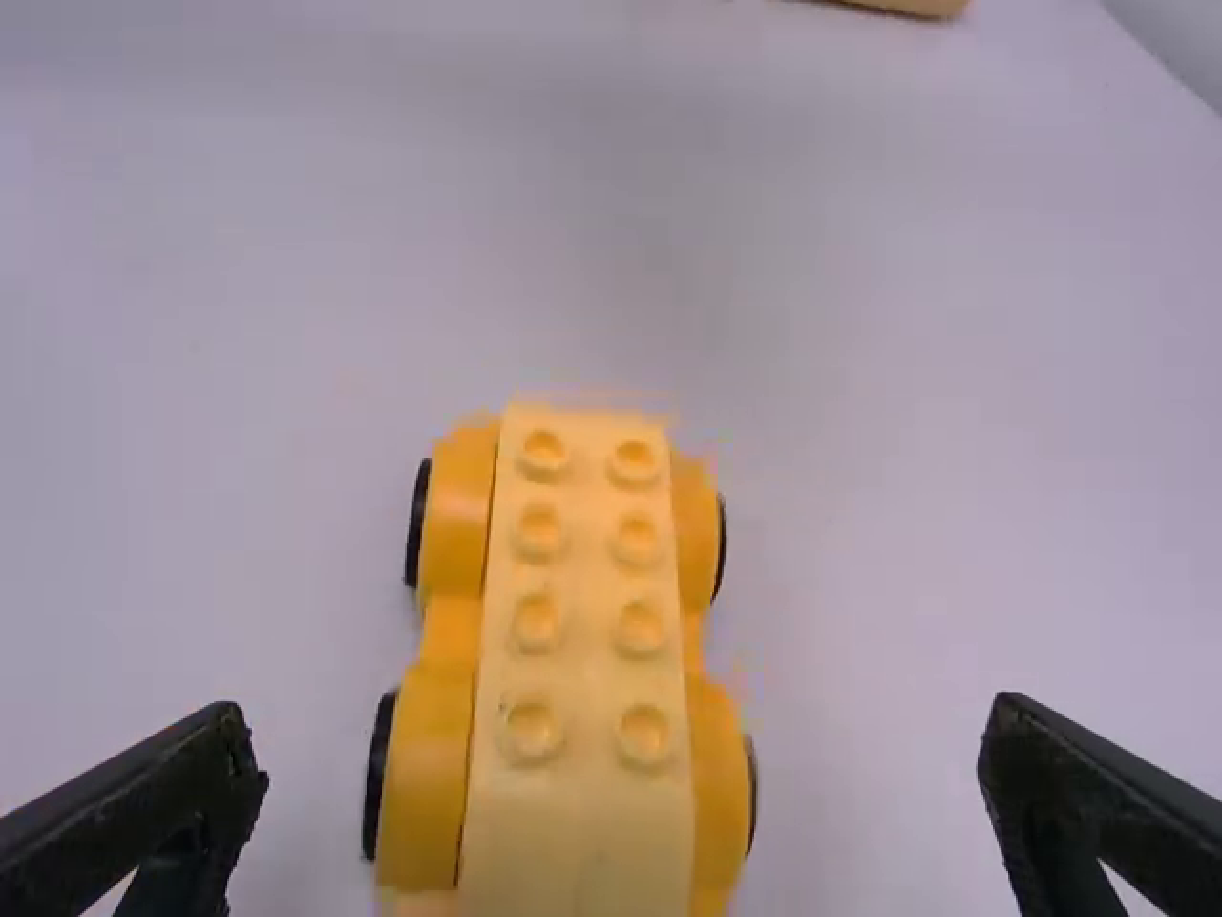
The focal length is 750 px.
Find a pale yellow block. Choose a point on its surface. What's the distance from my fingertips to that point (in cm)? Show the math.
Where the fingertips would meet: at (618, 742), depth ≈ 9.5 cm
Pale yellow block: at (579, 826), depth ≈ 10.3 cm
Ahead = object depth − fingertip depth = 10.3 − 9.5 = 0.8 cm
Right of the fingertips ≈ -0.5 cm
Down from the fingertips ≈ 1.5 cm
Distance = √(ahead² + right² + down²) = √(0.8² + (-0.5)² + 1.5²) = 1.8 cm
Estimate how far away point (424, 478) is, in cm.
14.9
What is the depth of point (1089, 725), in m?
0.17
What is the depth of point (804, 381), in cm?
21.7
